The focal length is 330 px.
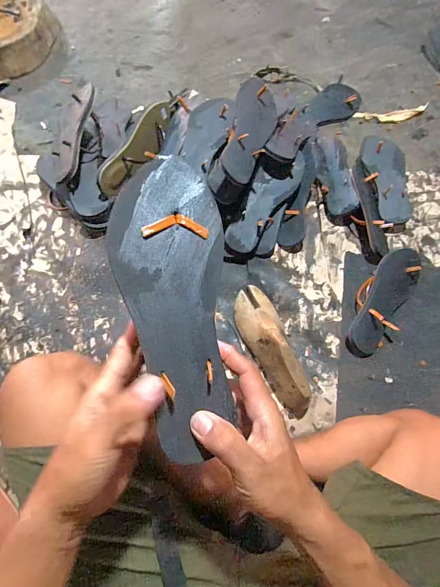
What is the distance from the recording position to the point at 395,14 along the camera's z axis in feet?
3.328

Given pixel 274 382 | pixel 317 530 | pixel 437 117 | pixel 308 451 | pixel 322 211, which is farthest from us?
pixel 437 117

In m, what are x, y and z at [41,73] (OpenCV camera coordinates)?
(-0.506, -0.624, 0.926)

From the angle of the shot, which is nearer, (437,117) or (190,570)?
(190,570)

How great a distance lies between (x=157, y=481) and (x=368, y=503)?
270 millimetres

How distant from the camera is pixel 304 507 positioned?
25.9 cm

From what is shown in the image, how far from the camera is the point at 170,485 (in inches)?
16.09

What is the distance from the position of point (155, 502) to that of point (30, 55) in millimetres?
1144

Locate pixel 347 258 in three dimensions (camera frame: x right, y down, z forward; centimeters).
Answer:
(27.4, -7.5, 70.3)

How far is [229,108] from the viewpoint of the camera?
2.161 feet

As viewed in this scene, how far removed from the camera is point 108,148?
0.741 m

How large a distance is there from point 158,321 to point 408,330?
55.7 centimetres

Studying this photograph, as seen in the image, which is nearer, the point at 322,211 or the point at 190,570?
the point at 190,570

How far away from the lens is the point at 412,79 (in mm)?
895

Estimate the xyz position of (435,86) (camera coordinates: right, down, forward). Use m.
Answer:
(0.576, -0.553, 0.872)

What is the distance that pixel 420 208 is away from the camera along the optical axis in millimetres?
741

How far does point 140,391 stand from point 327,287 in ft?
1.740

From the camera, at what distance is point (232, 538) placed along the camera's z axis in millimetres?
397

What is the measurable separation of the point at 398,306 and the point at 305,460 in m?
0.361

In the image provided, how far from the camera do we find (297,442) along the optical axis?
0.461 m

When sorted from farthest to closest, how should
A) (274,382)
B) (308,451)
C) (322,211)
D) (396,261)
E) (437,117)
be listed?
(437,117) → (322,211) → (396,261) → (274,382) → (308,451)

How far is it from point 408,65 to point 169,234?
1.054 metres
